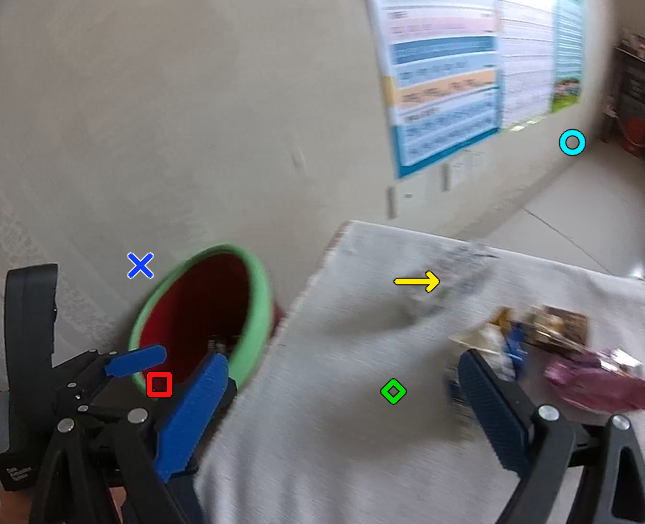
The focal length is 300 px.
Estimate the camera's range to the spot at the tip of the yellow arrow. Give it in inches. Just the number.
11.1
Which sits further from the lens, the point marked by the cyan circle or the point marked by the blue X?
point marked by the cyan circle
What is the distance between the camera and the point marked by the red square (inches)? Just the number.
13.9
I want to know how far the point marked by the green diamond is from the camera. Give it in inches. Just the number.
10.6
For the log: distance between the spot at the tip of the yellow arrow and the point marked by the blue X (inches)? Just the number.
17.4
